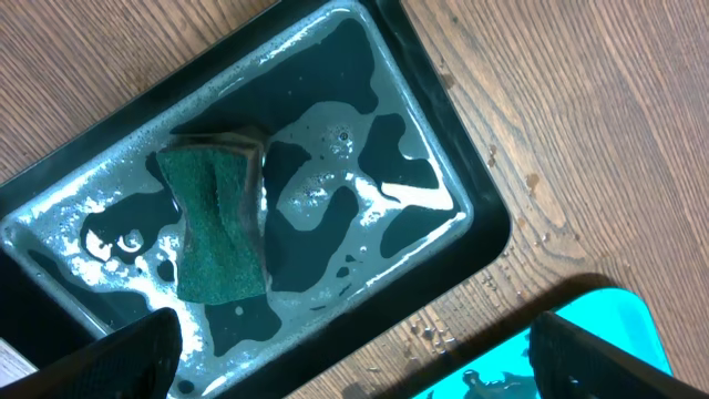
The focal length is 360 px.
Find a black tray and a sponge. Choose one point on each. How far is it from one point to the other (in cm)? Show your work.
Black tray: at (48, 336), depth ≈ 20.8 cm
Sponge: at (207, 175), depth ≈ 19.0 cm
Offset across the image ≈ 13.7 cm
Depth offset = 20.8 − 19.0 = 1.8 cm
Distance = √(offset across the image² + depth offset²) = √(13.7² + 1.8²) = 13.8 cm
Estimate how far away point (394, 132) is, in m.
0.231
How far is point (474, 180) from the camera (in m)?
0.227
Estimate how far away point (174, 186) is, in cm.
19.3
